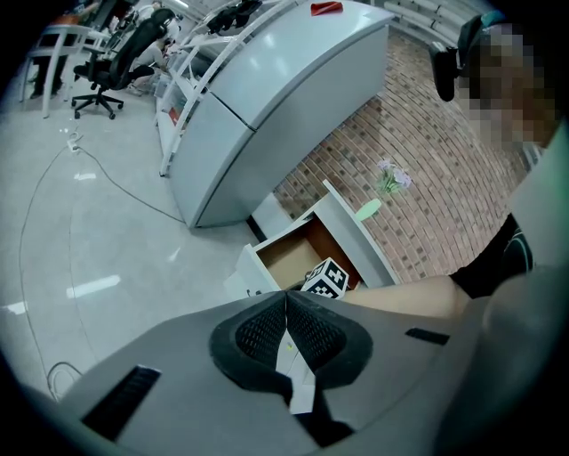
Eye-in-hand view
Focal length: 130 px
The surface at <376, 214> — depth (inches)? 32.5 in.
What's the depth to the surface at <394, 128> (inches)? 26.0 in.
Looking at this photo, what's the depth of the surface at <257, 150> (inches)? 23.1 in.
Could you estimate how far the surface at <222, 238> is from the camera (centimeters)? 94.3 cm.
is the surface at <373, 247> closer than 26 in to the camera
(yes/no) Yes.
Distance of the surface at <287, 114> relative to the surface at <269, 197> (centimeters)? 70.6 cm.
